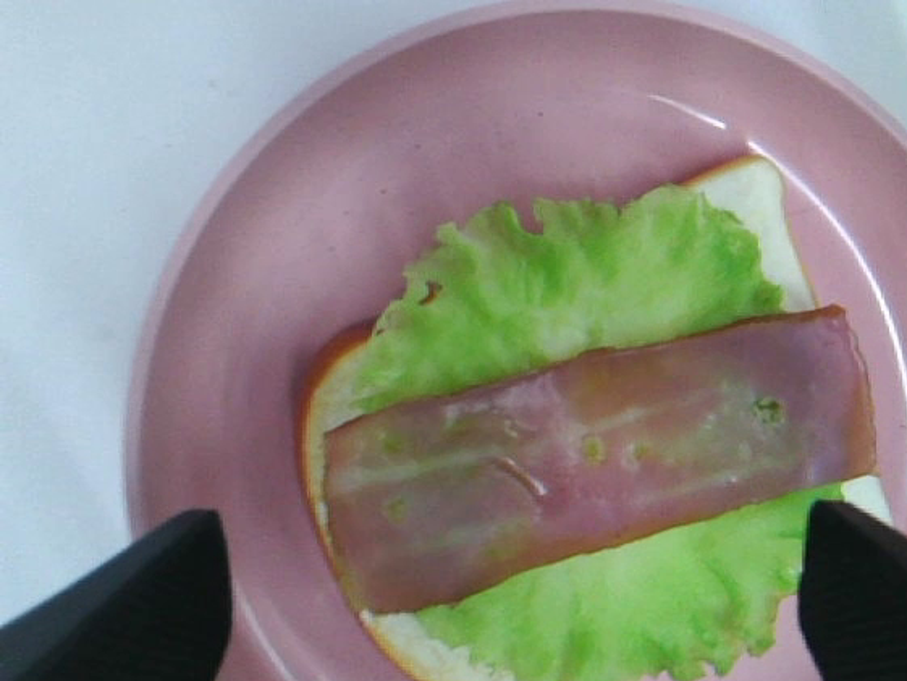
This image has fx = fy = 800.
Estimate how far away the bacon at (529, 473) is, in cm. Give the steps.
True size ≈ 11.9 cm
Opposite edges: (330, 529), (865, 381)
Apparent size = √((865 − 330)² + (529 − 381)²) = 555 px
Depth = focal length × true size ÷ apparent size = 800 × 11.9 ÷ 555 = 17.2 cm
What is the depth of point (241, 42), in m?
0.193
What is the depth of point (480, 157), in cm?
19.7
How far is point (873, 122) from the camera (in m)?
0.187
